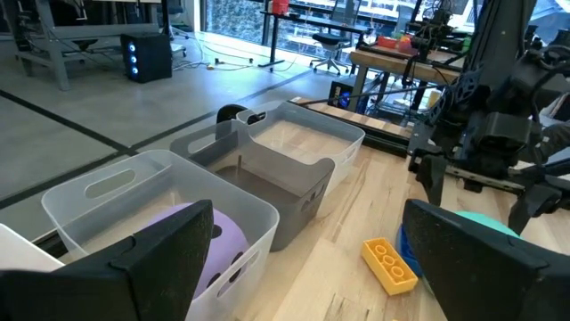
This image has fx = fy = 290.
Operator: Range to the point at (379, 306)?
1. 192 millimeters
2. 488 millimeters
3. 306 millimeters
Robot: 3. 306 millimeters
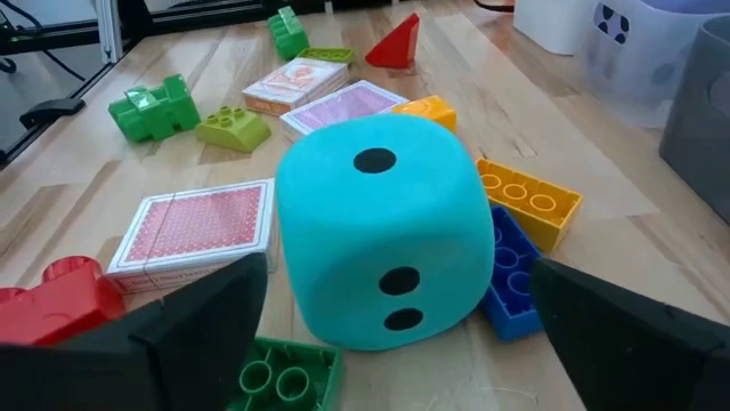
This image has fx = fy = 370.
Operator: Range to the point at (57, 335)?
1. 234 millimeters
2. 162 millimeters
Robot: 2. 162 millimeters
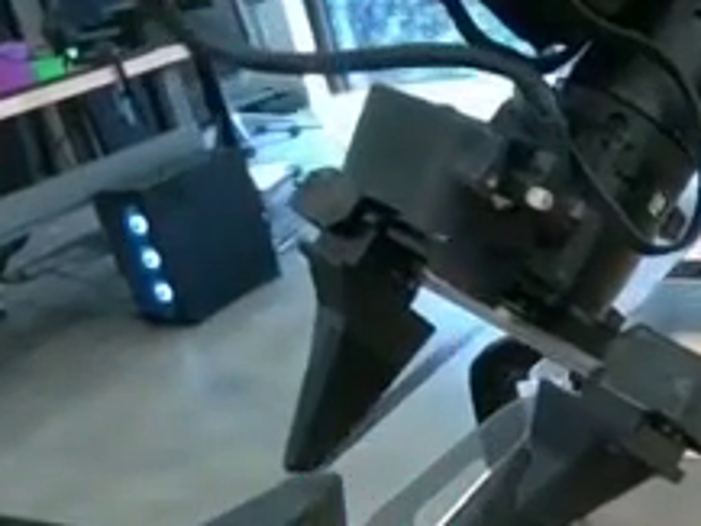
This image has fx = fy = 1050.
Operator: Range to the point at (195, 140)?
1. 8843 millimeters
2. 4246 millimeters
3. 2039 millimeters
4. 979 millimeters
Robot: 2. 4246 millimeters
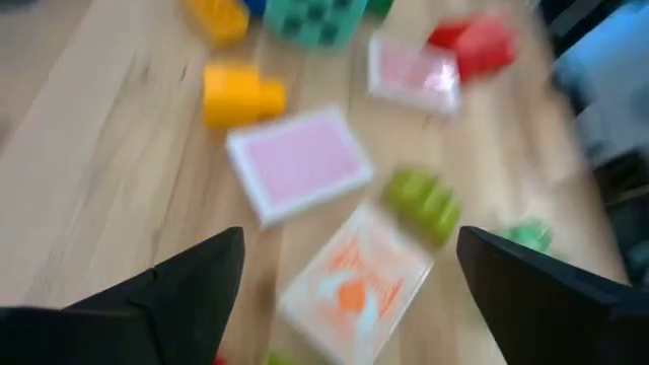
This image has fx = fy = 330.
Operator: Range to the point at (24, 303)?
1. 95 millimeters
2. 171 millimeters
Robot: 2. 171 millimeters
